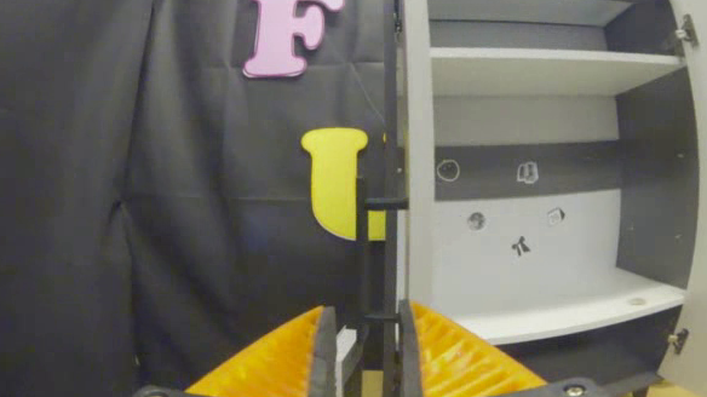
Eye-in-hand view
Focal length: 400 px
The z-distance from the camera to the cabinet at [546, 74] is 51.8 centimetres.
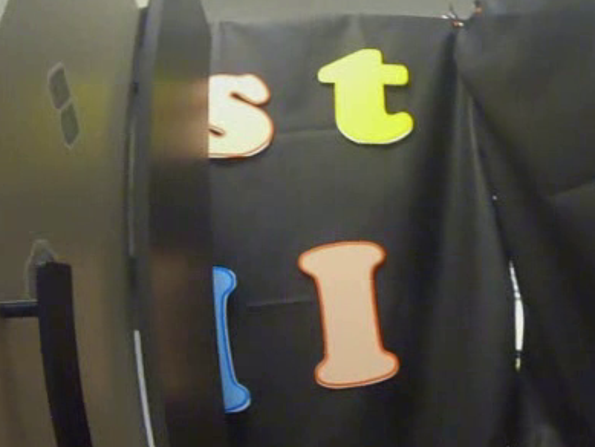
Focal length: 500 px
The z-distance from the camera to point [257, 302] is 89.3 centimetres.
